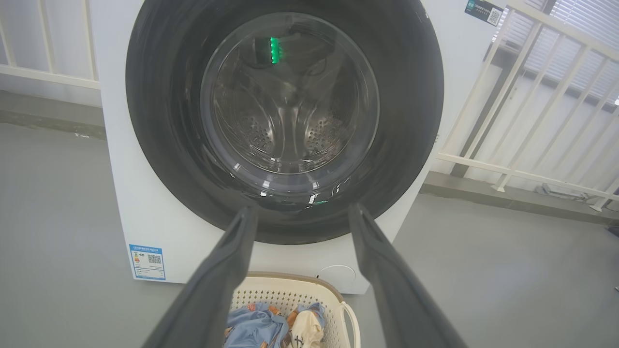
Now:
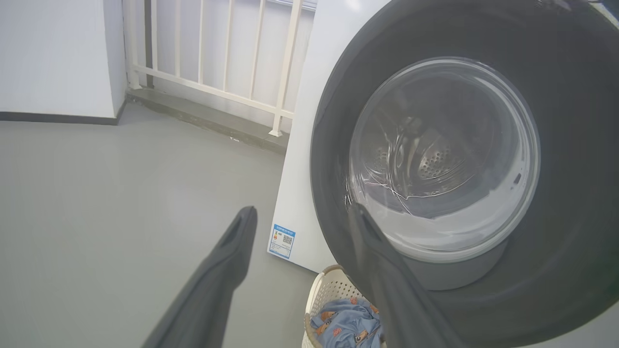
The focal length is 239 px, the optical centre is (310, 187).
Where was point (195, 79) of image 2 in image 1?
[4, 61]
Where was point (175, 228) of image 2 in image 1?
out of view
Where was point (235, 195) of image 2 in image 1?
[85, 213]
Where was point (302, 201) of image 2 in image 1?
[156, 208]
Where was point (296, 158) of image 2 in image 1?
[126, 153]
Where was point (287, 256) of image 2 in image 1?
[162, 277]
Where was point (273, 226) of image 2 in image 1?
[130, 248]
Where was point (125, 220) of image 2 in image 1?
out of view
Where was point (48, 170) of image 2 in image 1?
out of view
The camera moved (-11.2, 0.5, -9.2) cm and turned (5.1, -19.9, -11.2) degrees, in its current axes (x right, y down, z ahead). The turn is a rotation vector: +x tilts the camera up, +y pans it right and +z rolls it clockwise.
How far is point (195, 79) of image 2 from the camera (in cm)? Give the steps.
Same point in image 1: (4, 61)
Lens distortion: too large to triangulate
Estimated depth ≈ 159.3 cm
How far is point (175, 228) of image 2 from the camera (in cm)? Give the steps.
Same point in image 1: out of view, so can't triangulate
Estimated depth ≈ 76.7 cm
